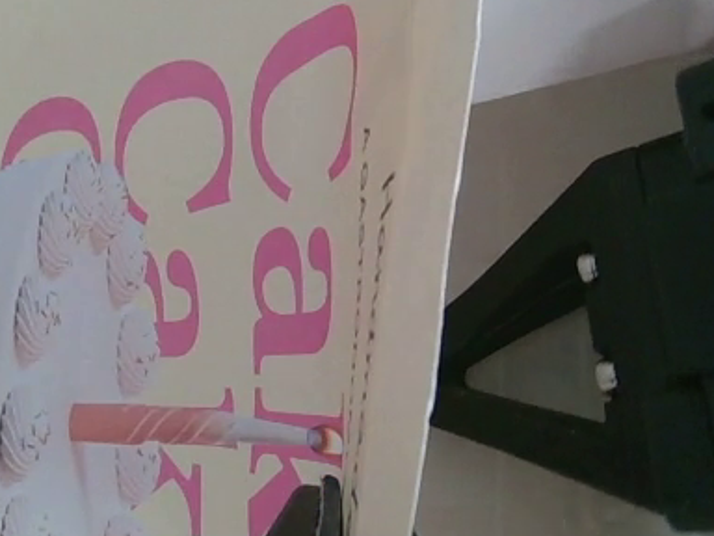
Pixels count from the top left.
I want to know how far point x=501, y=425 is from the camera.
15.4 centimetres
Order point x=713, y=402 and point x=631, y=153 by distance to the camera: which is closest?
point x=713, y=402
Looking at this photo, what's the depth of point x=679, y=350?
10.6 centimetres
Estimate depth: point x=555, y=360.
17.4 centimetres
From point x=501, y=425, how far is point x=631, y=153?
6.1 centimetres
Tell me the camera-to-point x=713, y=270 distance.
10.3 centimetres
